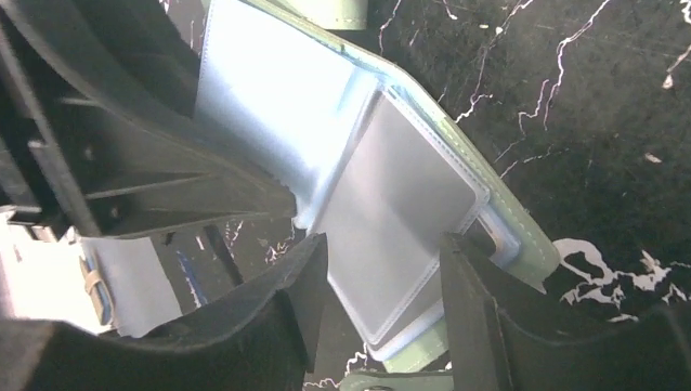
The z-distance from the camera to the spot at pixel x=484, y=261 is 11 centimeters.
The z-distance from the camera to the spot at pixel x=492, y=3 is 13 centimeters.
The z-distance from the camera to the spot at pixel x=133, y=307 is 64 centimeters.
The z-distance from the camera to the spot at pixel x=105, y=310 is 78 centimeters.
